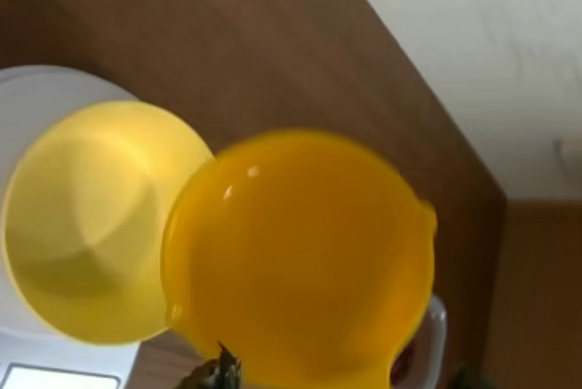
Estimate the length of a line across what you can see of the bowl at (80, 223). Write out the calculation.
True size ≈ 11.2 cm
Edge pixels: (66, 334), (129, 102)
Apparent size = √((129 - 66)² + (334 - 102)²) = 240 px
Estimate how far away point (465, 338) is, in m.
0.850
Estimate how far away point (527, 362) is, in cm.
87.0
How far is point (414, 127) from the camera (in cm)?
67.9
